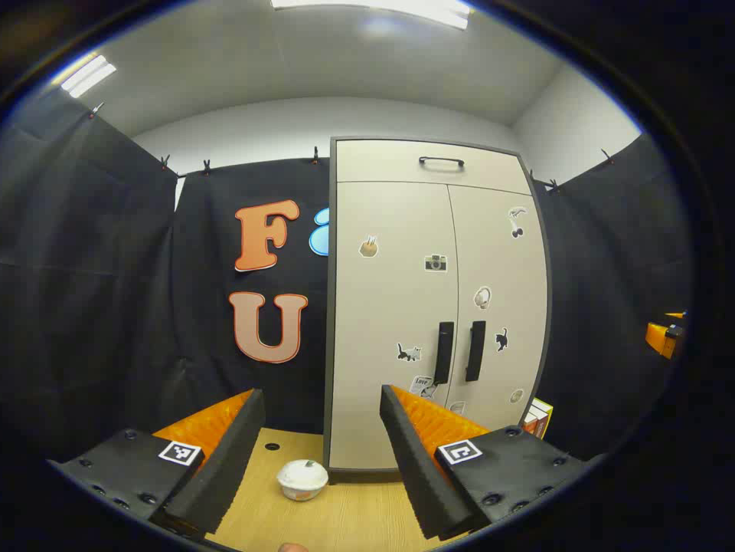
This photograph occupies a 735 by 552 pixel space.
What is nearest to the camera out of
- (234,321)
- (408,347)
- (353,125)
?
(408,347)

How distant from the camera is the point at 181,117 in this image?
1656 millimetres

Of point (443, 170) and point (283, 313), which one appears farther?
point (283, 313)

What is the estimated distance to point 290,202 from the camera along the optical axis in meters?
1.056

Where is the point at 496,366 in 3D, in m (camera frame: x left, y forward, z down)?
(-0.328, 0.505, 0.241)

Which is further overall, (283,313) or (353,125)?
(353,125)

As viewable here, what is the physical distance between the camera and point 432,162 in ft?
1.871

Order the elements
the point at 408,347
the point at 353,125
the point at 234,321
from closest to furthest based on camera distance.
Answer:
the point at 408,347, the point at 234,321, the point at 353,125

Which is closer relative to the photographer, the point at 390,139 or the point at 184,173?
the point at 390,139

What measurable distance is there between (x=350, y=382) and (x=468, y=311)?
0.323 m

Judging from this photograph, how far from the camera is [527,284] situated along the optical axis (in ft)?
1.714

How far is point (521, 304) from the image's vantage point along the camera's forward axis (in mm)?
518

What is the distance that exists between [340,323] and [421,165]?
1.592 ft

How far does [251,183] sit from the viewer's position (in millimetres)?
1065

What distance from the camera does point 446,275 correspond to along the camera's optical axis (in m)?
0.532

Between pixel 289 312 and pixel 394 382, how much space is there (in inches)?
24.86

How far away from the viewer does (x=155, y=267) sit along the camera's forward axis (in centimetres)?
76.1

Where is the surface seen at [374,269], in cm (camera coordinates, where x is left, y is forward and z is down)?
(-1.6, 53.6, -1.6)

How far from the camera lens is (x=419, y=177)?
22.19 inches

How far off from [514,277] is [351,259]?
404mm

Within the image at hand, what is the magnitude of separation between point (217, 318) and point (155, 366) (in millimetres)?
412

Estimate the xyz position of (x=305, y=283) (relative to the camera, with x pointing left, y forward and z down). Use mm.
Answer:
(260, 1011, 35)

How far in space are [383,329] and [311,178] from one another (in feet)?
3.032
